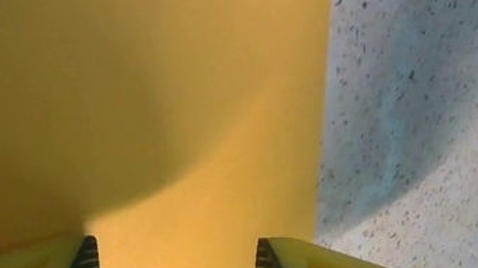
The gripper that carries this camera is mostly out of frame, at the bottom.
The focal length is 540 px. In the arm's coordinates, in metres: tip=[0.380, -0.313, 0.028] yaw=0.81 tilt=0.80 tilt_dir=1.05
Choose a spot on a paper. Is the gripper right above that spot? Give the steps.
Paper: at (143, 79)
Where the gripper would land: (122, 226)
Gap right in the picture ≈ 0.005 m
Gap up in the picture ≈ 0.028 m
Picture right, in the arm's axes = (cos(yaw), sin(yaw)) = (cos(0.81), sin(0.81)) = (0.689, 0.724)
Picture up, in the arm's axes = (-sin(yaw), cos(yaw)) = (-0.724, 0.689)
Move = gap right * picture right + gap up * picture up = 0.005 * (0.689, 0.724) + 0.028 * (-0.724, 0.689) = (-0.017, 0.023) m
Goal = tip + move = (0.380, -0.313) + (-0.017, 0.023) = (0.363, -0.290) m
Distance to move = sqrt((-0.017)^2 + 0.023^2) = 0.029 m
Lined up (within 0.02 m)? 0.029 >= 0.02, so no
